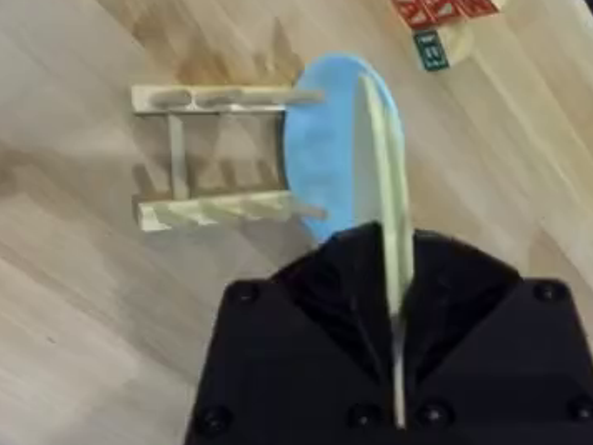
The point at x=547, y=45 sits 0.500 meters from the camera.
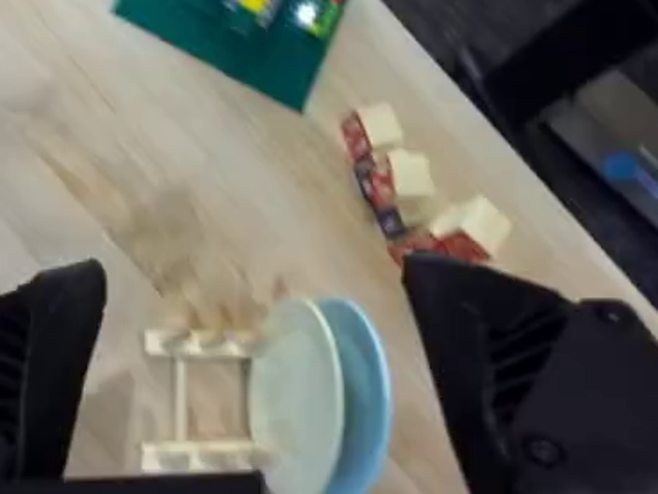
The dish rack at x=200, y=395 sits 0.419 meters from the camera.
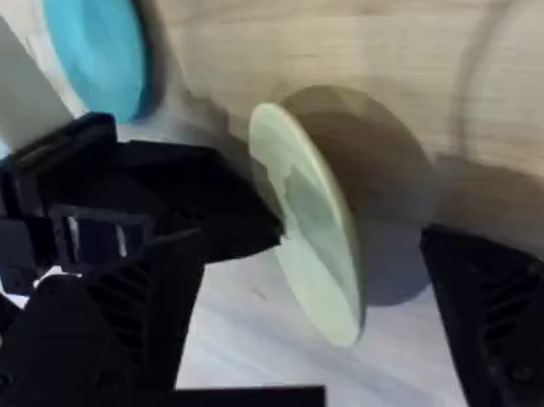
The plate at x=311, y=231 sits 0.213 meters from the camera.
